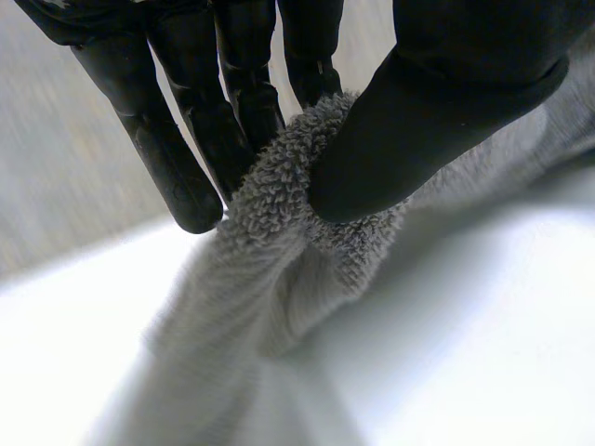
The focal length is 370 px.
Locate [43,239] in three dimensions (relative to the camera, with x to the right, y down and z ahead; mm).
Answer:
(-382, 20, 541)

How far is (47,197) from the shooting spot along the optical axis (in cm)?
52.6

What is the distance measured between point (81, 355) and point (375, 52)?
24.34 inches

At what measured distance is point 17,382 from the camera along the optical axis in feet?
1.04

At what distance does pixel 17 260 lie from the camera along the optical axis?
0.54m

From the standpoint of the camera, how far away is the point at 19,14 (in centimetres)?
45.1

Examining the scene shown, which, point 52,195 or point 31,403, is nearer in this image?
point 31,403

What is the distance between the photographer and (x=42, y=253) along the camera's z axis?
0.55 m

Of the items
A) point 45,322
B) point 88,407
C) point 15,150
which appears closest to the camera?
point 88,407

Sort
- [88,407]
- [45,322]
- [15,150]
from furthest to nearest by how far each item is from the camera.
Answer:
[15,150] → [45,322] → [88,407]

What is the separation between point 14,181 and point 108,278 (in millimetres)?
206

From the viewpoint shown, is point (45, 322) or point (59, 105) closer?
point (45, 322)

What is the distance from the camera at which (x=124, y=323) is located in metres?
0.35

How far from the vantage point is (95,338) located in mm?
344

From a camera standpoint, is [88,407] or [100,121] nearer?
[88,407]

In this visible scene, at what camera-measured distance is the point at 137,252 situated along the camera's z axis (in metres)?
0.51

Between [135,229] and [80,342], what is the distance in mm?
266

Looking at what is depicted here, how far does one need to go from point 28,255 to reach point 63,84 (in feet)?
0.85

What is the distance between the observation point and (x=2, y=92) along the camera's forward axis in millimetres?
469

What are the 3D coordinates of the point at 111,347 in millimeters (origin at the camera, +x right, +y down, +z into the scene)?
(-167, 109, 323)

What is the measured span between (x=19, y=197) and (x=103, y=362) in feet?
1.14

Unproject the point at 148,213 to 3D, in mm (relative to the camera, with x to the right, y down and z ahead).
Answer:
(-241, -21, 583)

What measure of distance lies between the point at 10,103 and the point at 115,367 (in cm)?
40.0
